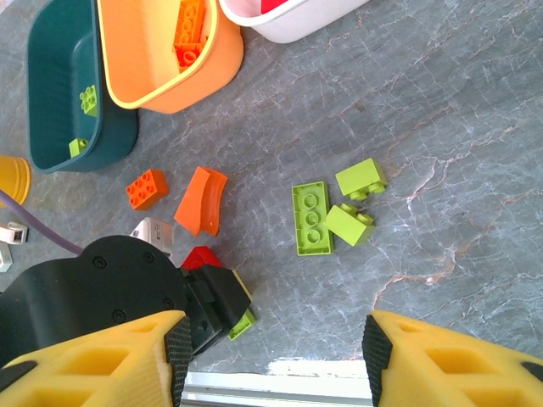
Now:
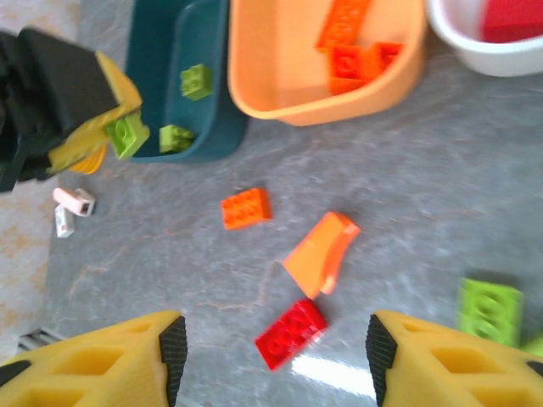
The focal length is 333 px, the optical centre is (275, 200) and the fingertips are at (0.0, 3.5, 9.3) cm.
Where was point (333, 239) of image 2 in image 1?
[204, 186]
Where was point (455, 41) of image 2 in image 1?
[240, 21]
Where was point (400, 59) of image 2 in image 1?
[208, 40]
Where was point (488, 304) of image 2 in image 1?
[311, 200]
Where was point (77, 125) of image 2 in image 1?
out of view
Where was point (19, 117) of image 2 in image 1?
out of view
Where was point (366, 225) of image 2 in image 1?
[231, 173]
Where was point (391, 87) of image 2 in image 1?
[211, 63]
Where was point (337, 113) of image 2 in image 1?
[189, 93]
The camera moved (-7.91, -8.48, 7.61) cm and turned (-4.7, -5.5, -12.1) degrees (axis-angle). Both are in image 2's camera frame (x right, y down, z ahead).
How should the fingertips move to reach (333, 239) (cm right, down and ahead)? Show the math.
Same point in image 1: (204, 186)
Lens distortion: small
With the camera's turn undone = (204, 186) rotated by (4.7, 5.5, 12.1) degrees = (243, 148)
Disparity in y = 148 - 239 = -91 px
Pixels from centre = 148 - 200 = -52 px
Depth = (focal length × move down - pixels from centre × move ahead) / disparity = (333 × (-8.48) - (-52) × 7.61) / (-91) = (-2823.84 - (-395.72)) / (-91) = -2428.12 / (-91) = 26.7 cm
Right of the camera = (x - centre x) × depth / focal length = (333 - 275) × 26.7 / 333 = 4.7 cm
Down from the camera = (y - centre y) × depth / focal length = (239 - 200) × 26.7 / 333 = 3.1 cm
From the fingertips = (right, down, depth) - fingertips = (4.7, 3.1, 26.7) - (0.0, 3.5, 9.3) = (4.7, -0.4, 17.4) cm
Between the fingers? no
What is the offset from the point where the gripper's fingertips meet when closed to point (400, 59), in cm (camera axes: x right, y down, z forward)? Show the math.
Same point in image 1: (208, 40)
Lens distortion: small
With the camera's turn undone = (208, 40) rotated by (4.7, 5.5, 12.1) degrees = (277, -1)
Disparity in x = 277 - 400 = -123 px
Pixels from centre = 277 - 275 = 2 px
Depth = (focal length × move right - pixels from centre × move ahead) / disparity = (333 × (-7.91) - 2 × 7.61) / (-123) = (-2634.03 - 15.22) / (-123) = -2649.25 / (-123) = 21.5 cm
Right of the camera ≈ 8.2 cm
Down from the camera ≈ -9.2 cm
From the fingertips = (right, down, depth) - fingertips = (8.2, -9.2, 21.5) - (0.0, 3.5, 9.3) = (8.2, -12.7, 12.2) cm
Between the fingers? no
